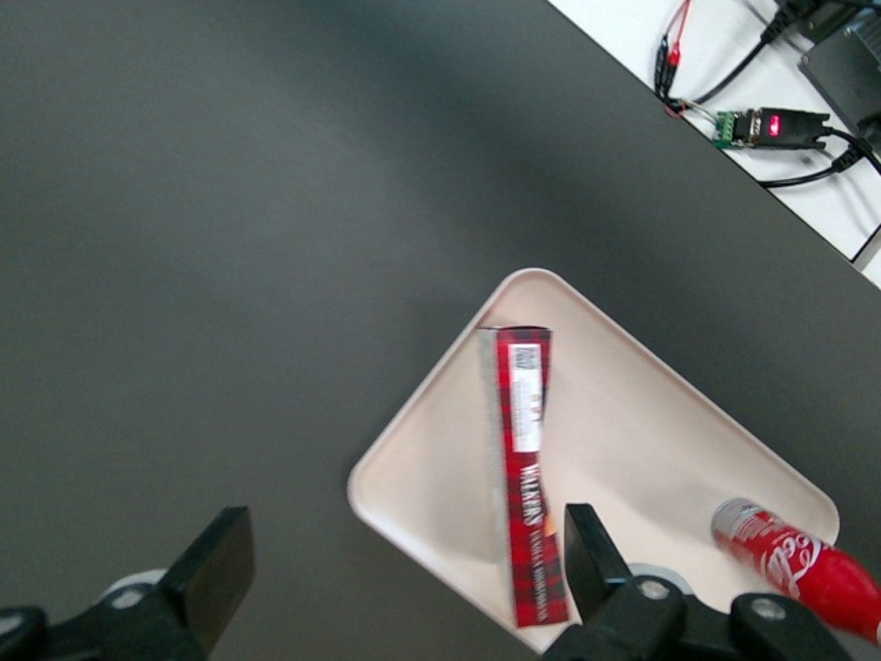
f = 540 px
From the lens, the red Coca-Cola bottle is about 35.0 cm away.
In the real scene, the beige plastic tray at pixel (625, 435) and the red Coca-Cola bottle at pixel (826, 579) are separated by 16.8 cm, point to point.
